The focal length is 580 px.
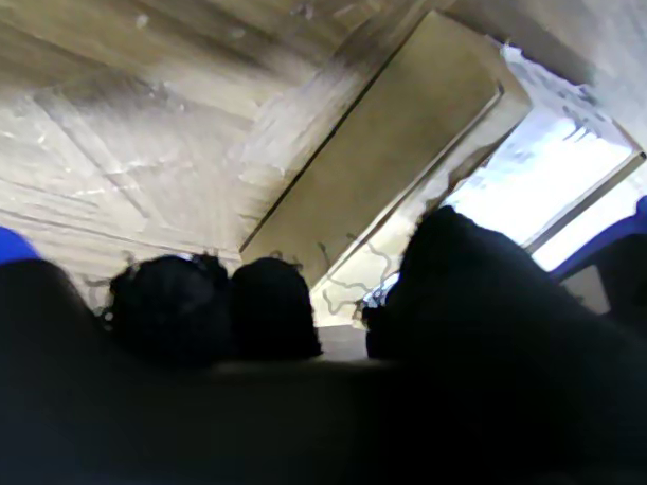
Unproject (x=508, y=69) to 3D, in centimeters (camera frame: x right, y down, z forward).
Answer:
(4.9, -4.7, 16.9)

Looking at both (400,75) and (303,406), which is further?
(400,75)

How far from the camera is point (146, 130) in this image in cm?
14.6

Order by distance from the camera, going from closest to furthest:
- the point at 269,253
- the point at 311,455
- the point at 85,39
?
the point at 311,455, the point at 85,39, the point at 269,253

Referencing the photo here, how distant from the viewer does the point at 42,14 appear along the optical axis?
110 millimetres

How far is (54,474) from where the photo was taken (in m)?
0.061

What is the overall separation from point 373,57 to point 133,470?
13.3 centimetres

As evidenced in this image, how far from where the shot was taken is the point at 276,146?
6.97 inches

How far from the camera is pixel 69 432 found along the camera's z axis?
64mm

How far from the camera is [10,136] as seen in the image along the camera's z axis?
126 mm

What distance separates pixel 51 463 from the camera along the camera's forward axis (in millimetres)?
61

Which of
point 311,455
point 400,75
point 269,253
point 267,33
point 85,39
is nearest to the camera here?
point 311,455

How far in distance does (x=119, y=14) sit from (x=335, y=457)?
9.7cm

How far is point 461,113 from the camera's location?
155 mm

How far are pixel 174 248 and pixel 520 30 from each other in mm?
129

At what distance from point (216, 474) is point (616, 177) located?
0.208 m

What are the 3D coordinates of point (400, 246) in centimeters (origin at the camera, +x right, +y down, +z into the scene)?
(2.3, 0.2, 18.4)

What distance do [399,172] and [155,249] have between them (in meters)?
0.083

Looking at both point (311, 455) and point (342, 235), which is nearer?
point (311, 455)

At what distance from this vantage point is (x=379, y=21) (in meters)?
0.157

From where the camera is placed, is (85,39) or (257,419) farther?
(85,39)

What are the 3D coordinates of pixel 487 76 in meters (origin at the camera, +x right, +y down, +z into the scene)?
(0.039, -0.040, 0.152)

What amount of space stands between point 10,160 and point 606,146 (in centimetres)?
18.1
